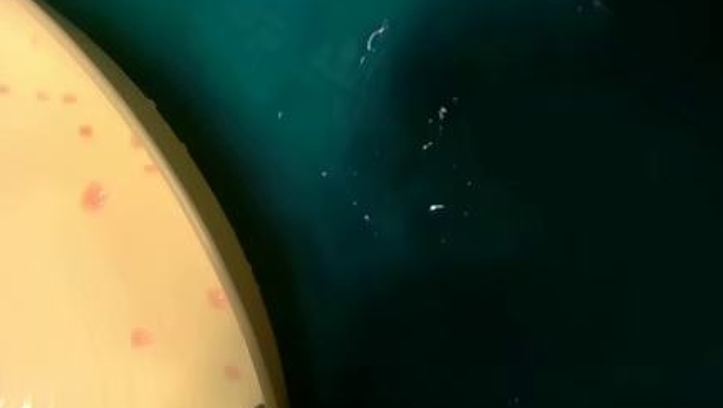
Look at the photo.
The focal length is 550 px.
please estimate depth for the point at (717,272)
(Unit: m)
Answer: Around 0.069 metres
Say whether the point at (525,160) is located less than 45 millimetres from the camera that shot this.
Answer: No
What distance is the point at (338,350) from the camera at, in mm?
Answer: Around 87 millimetres
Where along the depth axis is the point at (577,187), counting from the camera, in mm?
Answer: Around 72 millimetres
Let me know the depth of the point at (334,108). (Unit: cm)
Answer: Around 8.0 centimetres
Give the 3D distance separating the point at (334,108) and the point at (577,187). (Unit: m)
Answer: Around 0.034 metres
